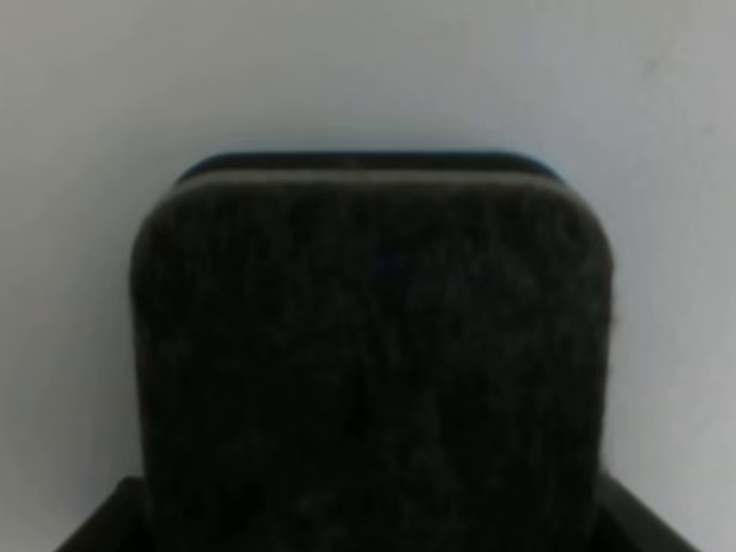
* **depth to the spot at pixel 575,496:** 9.7 centimeters
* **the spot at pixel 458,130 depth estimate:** 10.7 centimeters
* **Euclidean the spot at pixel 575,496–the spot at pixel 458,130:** 4.3 centimeters
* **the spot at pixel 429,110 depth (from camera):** 10.7 centimeters
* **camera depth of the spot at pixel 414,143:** 10.8 centimeters
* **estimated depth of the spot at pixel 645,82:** 10.5 centimeters
